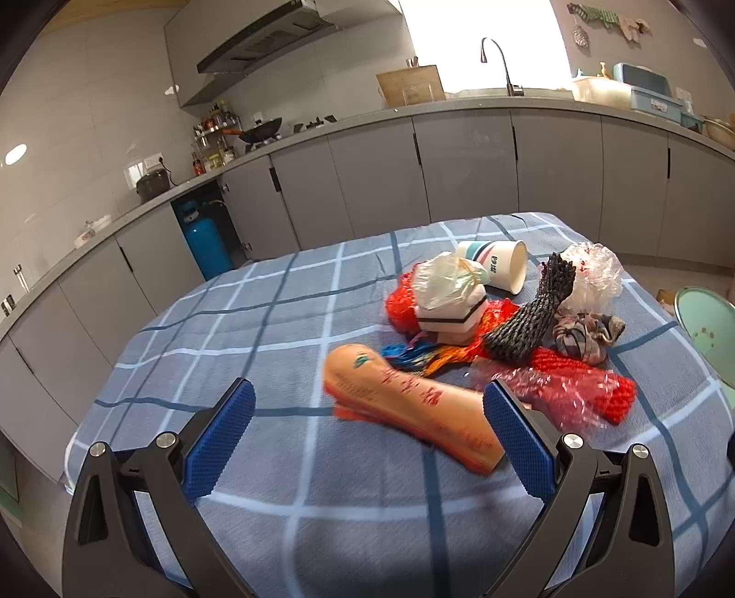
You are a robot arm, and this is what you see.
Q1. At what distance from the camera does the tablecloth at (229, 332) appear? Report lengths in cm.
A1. I'd estimate 40.7 cm.

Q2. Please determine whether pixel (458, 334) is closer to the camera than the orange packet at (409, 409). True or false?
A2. False.

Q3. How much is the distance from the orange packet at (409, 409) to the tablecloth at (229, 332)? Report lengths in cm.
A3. 33.1 cm

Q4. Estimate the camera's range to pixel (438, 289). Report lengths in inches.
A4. 8.7 in or so.

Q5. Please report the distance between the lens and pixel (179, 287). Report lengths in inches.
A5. Close to 53.3 in.

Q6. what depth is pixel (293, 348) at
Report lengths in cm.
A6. Approximately 34.5 cm.

